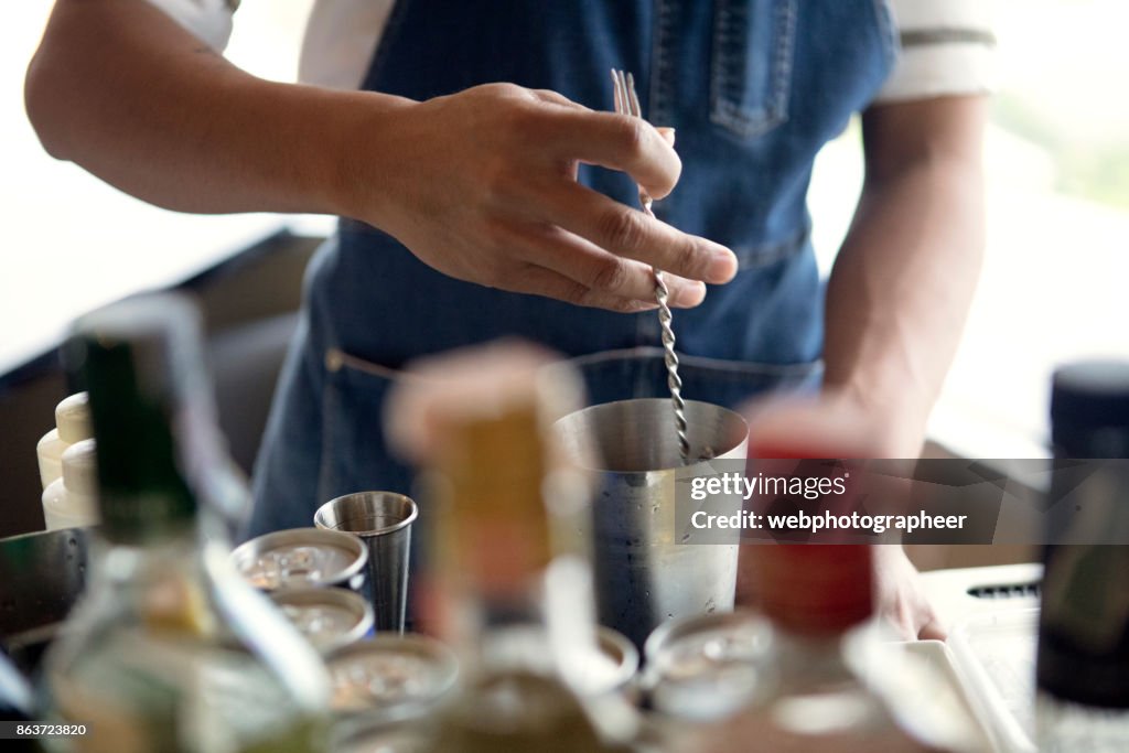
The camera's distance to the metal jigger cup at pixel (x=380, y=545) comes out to 73.4 centimeters.
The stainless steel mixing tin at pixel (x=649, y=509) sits 73.6 centimeters from the camera.
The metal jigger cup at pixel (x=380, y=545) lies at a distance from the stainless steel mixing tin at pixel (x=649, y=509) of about 12.2 centimeters.
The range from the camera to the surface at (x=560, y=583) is 54.3 centimeters.
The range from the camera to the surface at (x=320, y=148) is 94.7 centimeters.
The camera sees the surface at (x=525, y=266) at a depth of 93.9 centimeters.
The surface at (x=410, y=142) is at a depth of 90.7 centimeters.
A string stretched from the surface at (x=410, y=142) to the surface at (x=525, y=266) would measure 9.7 centimeters.
